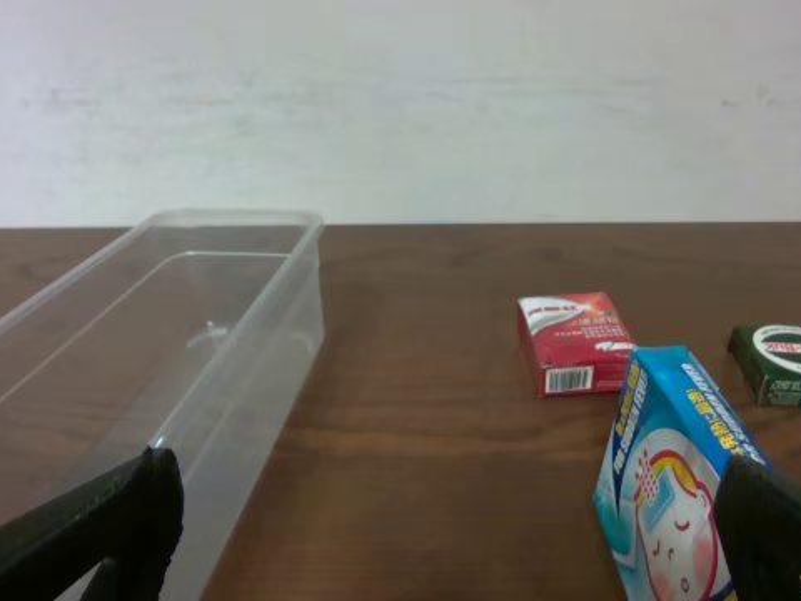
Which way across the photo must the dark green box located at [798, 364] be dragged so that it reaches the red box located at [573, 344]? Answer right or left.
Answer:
left
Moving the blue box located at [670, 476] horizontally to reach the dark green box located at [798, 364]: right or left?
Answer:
right
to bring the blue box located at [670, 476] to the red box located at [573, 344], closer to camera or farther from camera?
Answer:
farther
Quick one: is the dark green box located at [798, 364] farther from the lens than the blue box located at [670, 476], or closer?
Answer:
farther
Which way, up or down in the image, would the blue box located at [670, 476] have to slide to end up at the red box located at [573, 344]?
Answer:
up
